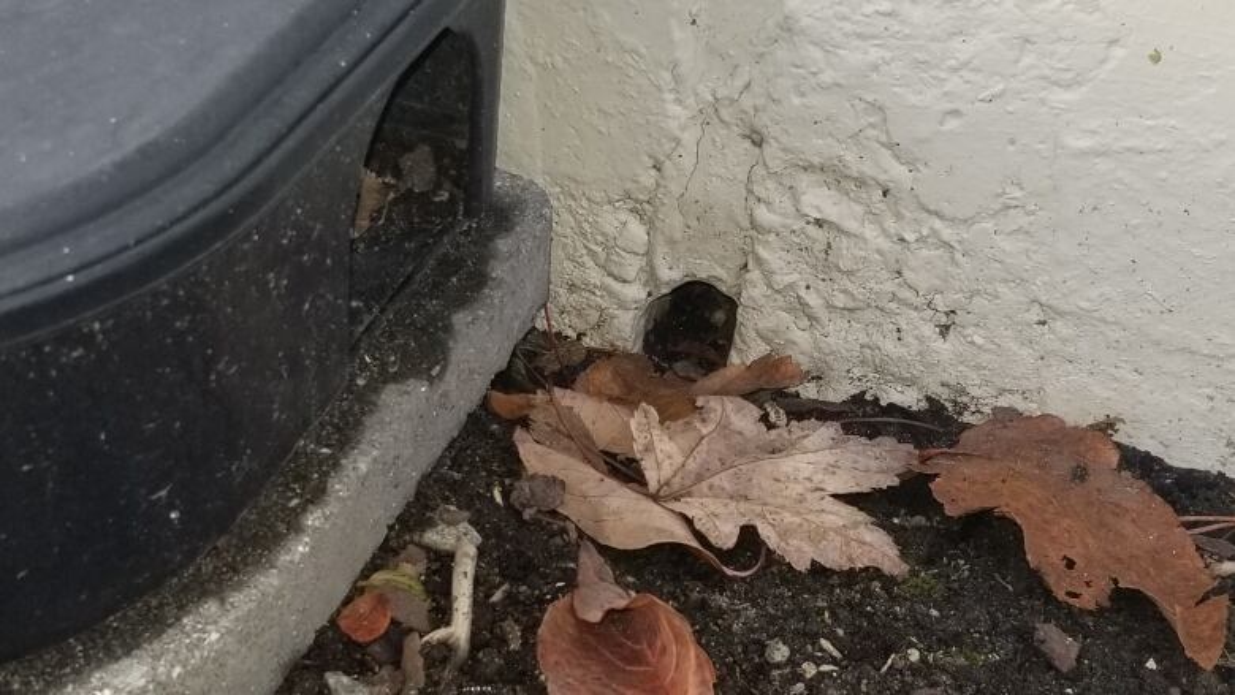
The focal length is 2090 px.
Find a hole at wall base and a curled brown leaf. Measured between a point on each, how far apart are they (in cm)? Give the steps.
Hole at wall base: at (691, 328), depth ~ 61.3 cm
Curled brown leaf: at (1082, 520), depth ~ 52.7 cm
Difference across the image ~ 10.8 cm
Depth difference = 61.3 - 52.7 = 8.6 cm
Straight-line distance = sqrt(difference across the image**2 + depth difference**2) = sqrt(10.8**2 + 8.6**2) = 13.8 cm
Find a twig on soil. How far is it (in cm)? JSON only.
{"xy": [458, 584], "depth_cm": 51.7}
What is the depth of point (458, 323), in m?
0.536
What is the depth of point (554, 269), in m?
0.592
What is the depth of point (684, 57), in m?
0.530
